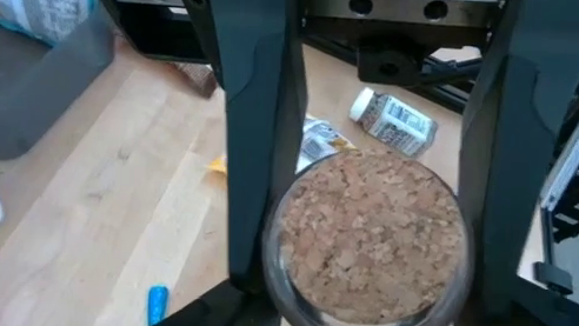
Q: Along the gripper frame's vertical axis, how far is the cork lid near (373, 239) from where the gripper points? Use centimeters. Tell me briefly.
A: About 2.8 centimeters up.
